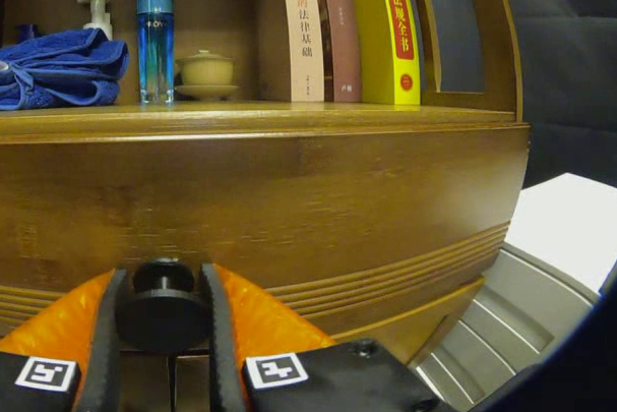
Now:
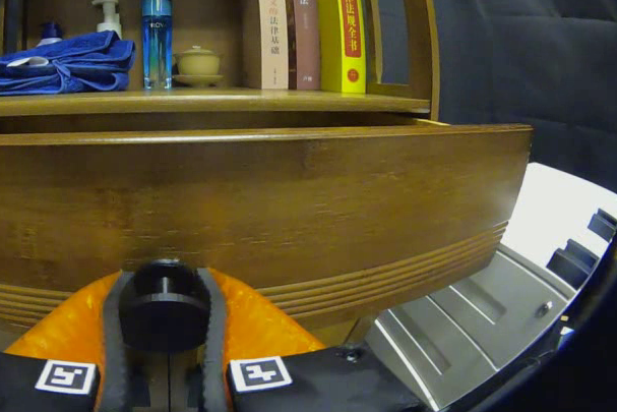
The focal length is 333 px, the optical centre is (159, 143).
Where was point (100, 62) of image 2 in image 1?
[75, 66]
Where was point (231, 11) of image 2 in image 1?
[245, 10]
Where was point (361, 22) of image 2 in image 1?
[411, 17]
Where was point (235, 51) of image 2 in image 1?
[251, 57]
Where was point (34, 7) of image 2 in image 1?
[11, 10]
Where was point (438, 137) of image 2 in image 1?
moved
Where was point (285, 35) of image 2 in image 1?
[318, 32]
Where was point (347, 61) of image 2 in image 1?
[398, 64]
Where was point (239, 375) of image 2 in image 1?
on the gripper
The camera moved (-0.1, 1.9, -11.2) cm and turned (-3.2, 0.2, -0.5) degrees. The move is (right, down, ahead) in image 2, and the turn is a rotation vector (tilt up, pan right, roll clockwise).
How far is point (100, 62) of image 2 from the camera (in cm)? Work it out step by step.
In image 1: (75, 66)
Lens distortion: too large to triangulate
Depth by eye ≈ 36.7 cm
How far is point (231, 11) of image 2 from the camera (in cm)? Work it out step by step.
In image 1: (245, 10)
Lens distortion: too large to triangulate
Depth by eye ≈ 58.1 cm
